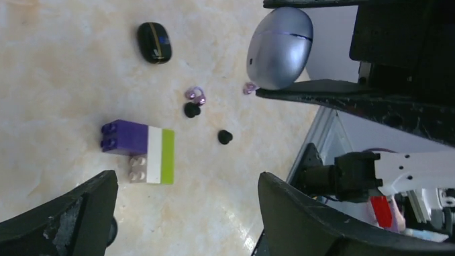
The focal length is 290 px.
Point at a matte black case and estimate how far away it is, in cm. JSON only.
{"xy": [154, 41], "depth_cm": 36.3}
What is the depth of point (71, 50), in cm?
31.1
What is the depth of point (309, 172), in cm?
60.1
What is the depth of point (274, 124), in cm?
58.2
